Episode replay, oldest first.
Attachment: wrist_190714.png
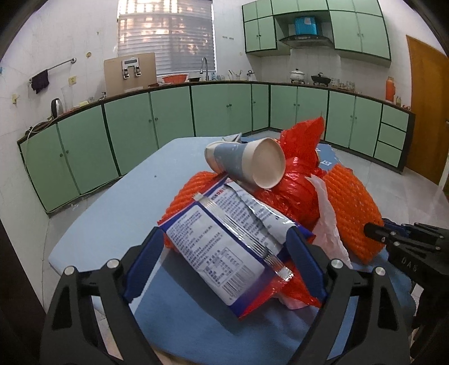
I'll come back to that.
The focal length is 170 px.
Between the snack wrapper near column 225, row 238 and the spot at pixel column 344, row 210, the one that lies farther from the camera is the spot at pixel column 344, row 210.
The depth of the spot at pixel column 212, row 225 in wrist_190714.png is 14.7 cm.
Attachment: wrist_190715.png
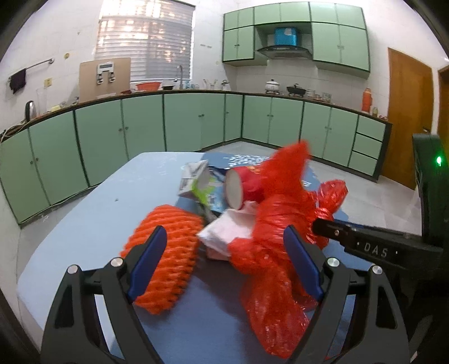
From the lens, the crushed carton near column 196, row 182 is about 19.4 cm away.
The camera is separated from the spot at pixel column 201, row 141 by 207.1 cm.
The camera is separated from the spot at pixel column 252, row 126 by 251.4 cm.
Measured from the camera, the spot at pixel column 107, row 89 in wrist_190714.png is 116.3 cm away.
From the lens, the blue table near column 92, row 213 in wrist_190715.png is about 25.4 cm away.
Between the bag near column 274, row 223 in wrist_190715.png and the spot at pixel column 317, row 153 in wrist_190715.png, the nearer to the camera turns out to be the bag near column 274, row 223 in wrist_190715.png.
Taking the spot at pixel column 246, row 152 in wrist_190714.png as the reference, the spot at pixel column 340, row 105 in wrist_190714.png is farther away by 147.9 cm.
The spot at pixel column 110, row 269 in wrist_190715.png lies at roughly 6.0 cm from the camera.
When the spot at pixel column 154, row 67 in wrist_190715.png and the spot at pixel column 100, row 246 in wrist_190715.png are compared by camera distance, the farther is the spot at pixel column 154, row 67 in wrist_190715.png.
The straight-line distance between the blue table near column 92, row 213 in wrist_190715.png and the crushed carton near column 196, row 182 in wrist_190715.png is 23.8 cm.
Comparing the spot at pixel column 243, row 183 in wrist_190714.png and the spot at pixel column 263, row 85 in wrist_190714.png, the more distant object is the spot at pixel column 263, row 85 in wrist_190714.png.
